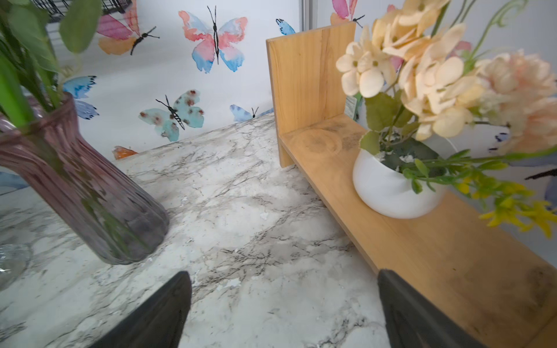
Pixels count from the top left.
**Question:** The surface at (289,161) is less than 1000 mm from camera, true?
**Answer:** yes

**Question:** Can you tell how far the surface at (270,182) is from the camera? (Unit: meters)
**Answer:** 0.39 m

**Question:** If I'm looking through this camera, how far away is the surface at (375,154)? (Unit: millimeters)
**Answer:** 195 mm

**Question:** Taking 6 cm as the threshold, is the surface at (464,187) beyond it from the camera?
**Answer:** yes

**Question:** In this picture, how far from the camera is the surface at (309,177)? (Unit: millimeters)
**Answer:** 290 mm

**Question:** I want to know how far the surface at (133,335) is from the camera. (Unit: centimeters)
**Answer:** 6 cm

